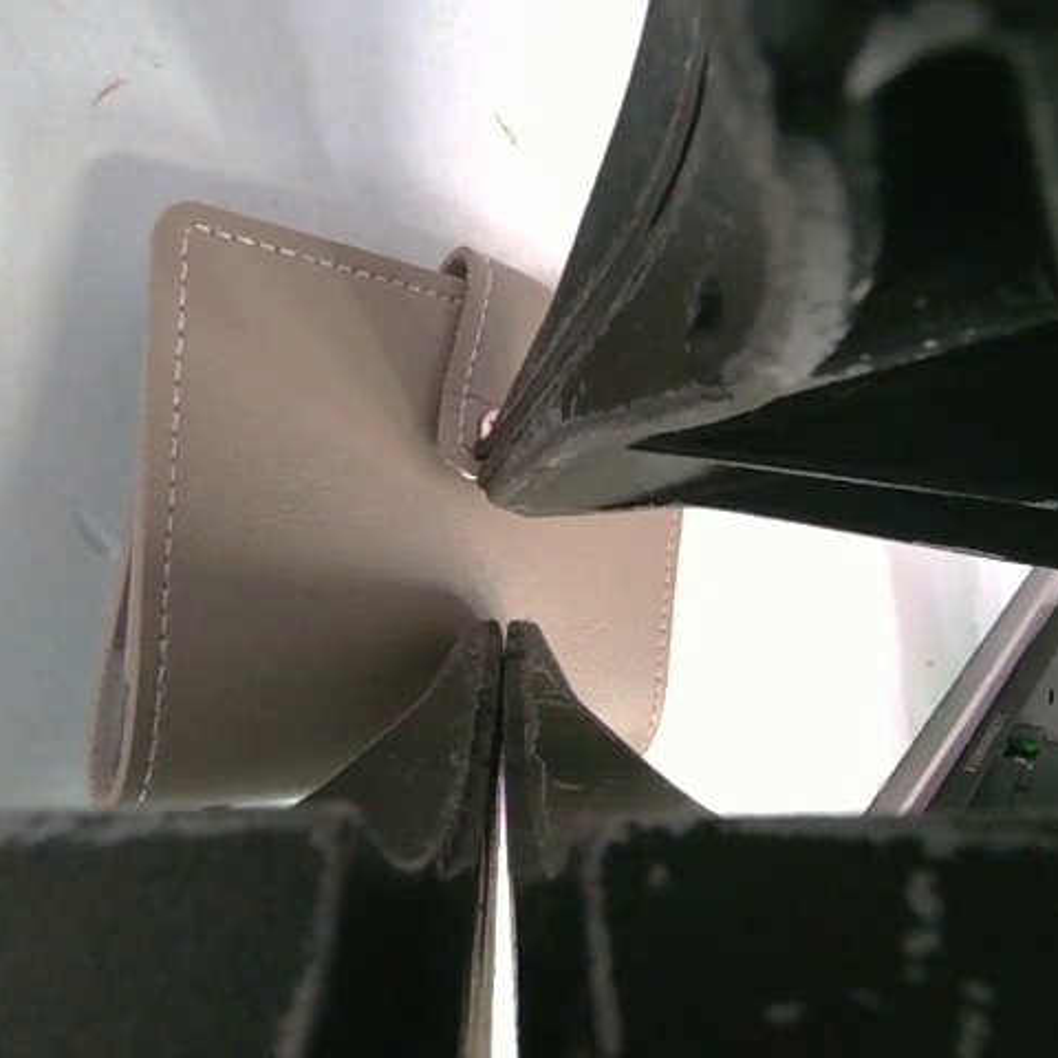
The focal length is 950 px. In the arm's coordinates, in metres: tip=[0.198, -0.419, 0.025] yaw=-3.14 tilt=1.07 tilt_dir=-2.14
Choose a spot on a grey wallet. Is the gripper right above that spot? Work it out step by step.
Grey wallet: pixel (300, 530)
Where the gripper would land: (429, 633)
Gap right in the picture ~ -0.034 m
Gap up in the picture ~ 0.019 m
Picture right, in the arm's axes = (cos(yaw), sin(yaw)) = (cos(-3.14), sin(-3.14)) = (-1.000, -0.002)
Picture up, in the arm's axes = (-sin(yaw), cos(yaw)) = (0.002, -1.000)
Move = gap right * picture right + gap up * picture up = -0.034 * (-1.000, -0.002) + 0.019 * (0.002, -1.000) = (0.034, -0.019) m
New position = tip + move = (0.198, -0.419) + (0.034, -0.019) = (0.232, -0.438) m
Length of the move = sqrt(0.034**2 + (-0.019)**2) = 0.039 m
Lined up (within 0.02 m)? 0.039 >= 0.02, so no
